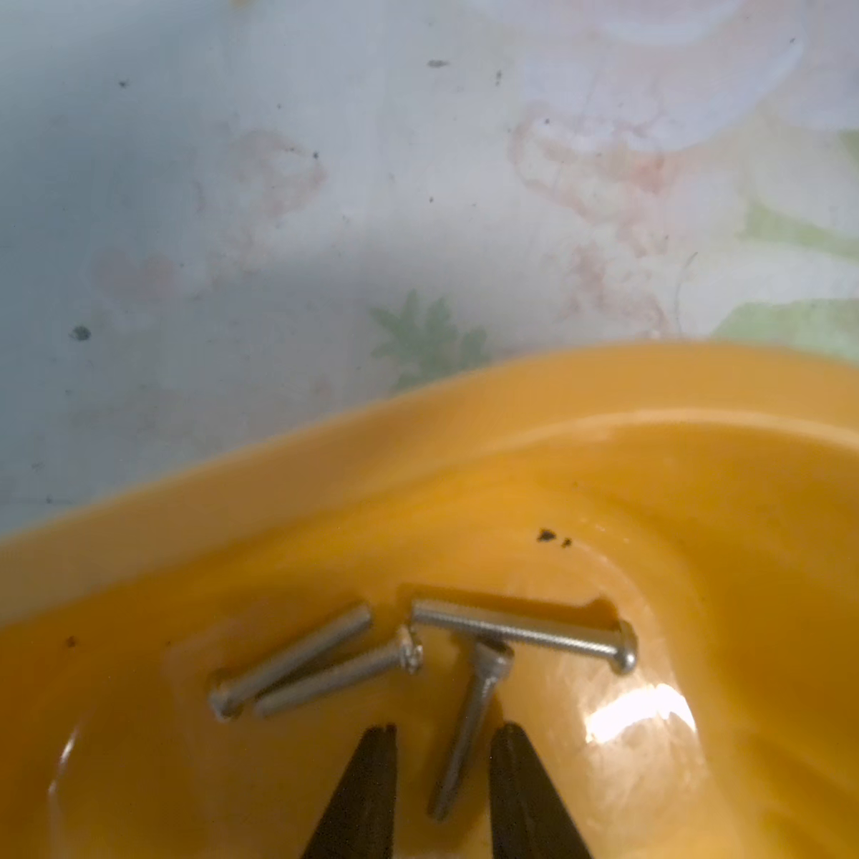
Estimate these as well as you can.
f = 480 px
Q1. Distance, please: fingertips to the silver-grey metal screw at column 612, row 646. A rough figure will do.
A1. Around 0.04 meters

